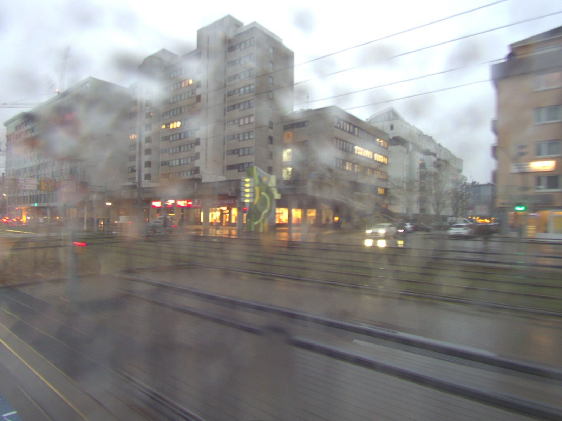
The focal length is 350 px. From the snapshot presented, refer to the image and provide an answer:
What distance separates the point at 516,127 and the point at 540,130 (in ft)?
5.49

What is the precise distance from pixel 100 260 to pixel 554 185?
111ft

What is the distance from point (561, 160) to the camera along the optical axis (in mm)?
29511

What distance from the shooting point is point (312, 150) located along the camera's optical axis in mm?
63657

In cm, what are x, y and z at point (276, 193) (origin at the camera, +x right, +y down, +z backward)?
(-52, -198, -4283)

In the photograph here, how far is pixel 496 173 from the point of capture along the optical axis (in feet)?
128

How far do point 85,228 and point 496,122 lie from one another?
147 ft

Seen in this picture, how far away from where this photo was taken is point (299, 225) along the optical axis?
196ft

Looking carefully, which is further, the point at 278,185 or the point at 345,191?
the point at 278,185

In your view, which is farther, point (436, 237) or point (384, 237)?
point (384, 237)

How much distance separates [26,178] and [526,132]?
61.5m

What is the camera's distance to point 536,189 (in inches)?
1201

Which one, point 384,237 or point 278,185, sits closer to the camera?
point 384,237

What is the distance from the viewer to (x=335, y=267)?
11082mm

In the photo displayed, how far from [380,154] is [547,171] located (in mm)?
49462

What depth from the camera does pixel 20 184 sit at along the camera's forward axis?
4914 cm

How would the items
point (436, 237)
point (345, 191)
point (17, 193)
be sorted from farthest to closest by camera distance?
point (17, 193) > point (345, 191) > point (436, 237)

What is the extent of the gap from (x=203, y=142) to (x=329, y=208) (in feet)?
88.7

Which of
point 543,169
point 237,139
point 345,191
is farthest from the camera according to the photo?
point 237,139

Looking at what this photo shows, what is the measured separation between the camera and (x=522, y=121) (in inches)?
1224

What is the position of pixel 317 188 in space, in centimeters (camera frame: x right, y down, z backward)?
(435, -261, -4235)

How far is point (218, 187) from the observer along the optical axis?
4830cm

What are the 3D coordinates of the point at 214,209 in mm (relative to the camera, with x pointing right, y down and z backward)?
(-12269, -112, -63576)
